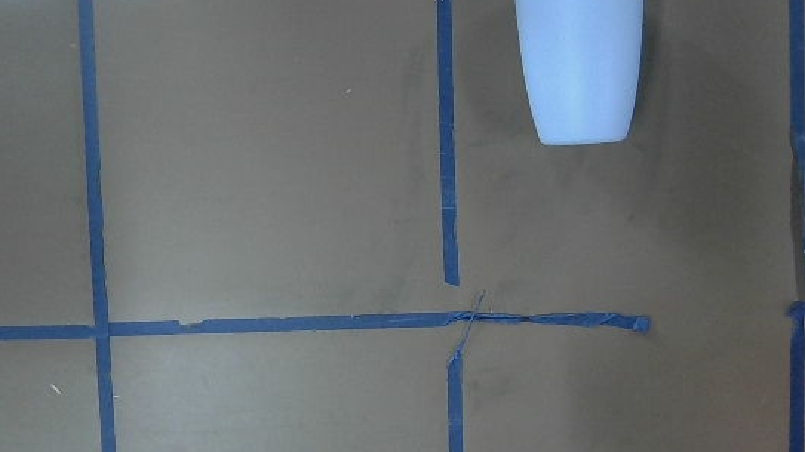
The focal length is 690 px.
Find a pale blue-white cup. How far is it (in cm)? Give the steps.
Location: (578, 3)
Opposite edges: (520, 52), (640, 44)
Size in pixels = √((640 - 520)² + (52 - 44)²) = 120 px
Real size ≈ 7.0 cm
Distance from the camera = focal length · real size / size in pixels = 690 · 7.0 / 120 = 40.2 cm
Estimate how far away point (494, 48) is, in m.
0.467
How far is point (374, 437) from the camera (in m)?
0.487
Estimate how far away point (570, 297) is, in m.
0.478
